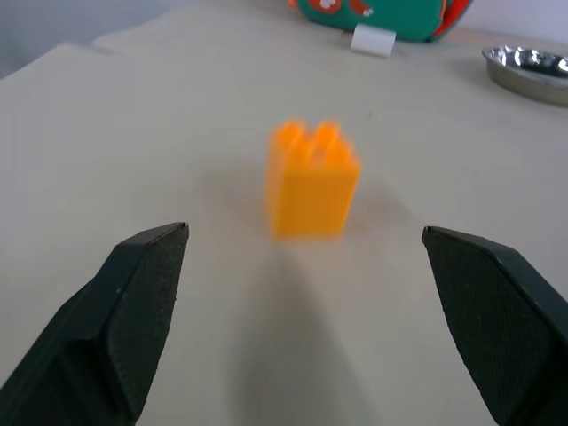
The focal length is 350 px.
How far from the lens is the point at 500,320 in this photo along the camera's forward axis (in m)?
0.070

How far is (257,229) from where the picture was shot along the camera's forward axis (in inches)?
6.16

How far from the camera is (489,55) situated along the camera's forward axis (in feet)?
1.334

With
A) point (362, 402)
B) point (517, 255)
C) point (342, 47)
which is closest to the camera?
point (517, 255)

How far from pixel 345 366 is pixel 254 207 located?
8.2cm

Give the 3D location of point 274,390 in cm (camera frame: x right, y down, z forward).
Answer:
(-0.3, 5.3, 10.5)

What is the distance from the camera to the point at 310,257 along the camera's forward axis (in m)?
0.148

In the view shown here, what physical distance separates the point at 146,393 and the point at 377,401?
0.227ft

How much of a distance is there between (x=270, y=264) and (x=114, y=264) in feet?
0.260

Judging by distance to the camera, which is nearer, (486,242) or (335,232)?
(486,242)

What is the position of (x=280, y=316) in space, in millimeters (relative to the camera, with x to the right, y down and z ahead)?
(-1, 37, 125)

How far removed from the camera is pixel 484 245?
0.078 meters

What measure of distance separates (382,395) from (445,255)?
1.92 inches

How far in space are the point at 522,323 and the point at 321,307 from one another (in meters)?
0.074

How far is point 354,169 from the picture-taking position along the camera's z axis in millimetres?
147

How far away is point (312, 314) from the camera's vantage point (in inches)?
5.03

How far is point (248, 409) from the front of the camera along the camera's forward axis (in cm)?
9.9

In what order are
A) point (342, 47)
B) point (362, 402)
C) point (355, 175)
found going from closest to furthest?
1. point (362, 402)
2. point (355, 175)
3. point (342, 47)

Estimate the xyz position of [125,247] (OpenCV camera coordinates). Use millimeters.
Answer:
(-34, 7, 74)

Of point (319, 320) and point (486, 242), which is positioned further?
point (319, 320)

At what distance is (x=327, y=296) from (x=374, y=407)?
0.042 m

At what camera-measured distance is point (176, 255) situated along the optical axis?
0.093 metres

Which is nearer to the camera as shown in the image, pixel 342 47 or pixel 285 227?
pixel 285 227
